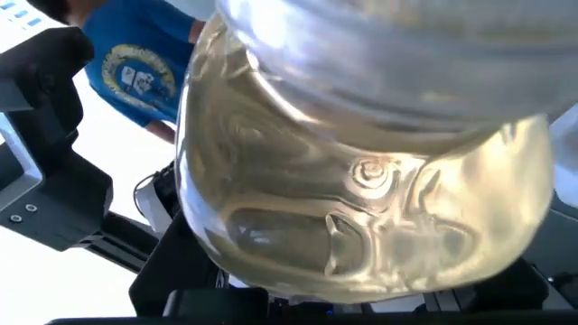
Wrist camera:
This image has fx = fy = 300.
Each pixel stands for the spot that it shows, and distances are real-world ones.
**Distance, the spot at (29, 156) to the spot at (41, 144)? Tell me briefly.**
roughly 0.5 inches

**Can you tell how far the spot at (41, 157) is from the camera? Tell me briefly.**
Close to 9.9 inches.

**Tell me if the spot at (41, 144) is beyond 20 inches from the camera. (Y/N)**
N

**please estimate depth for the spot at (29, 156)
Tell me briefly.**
9.5 inches from the camera.

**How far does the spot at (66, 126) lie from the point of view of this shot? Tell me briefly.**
About 10.1 inches from the camera.

